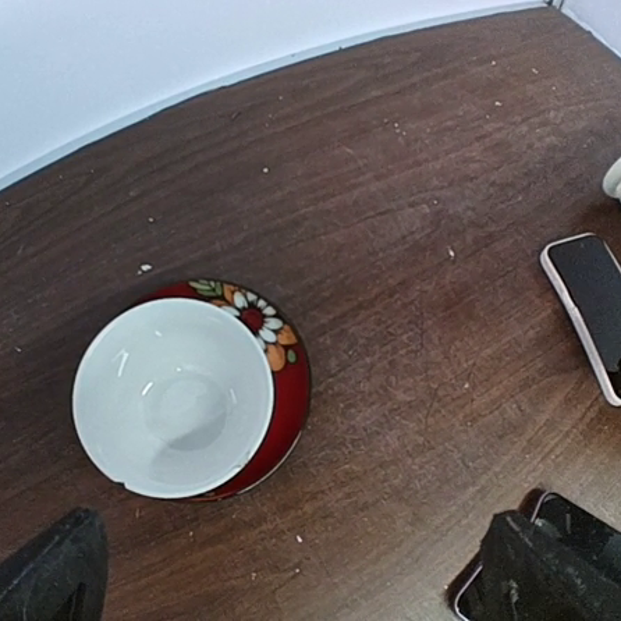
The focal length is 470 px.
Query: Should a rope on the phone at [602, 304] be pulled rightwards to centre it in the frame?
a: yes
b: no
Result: b: no
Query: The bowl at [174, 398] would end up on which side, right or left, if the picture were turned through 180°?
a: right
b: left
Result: a: right
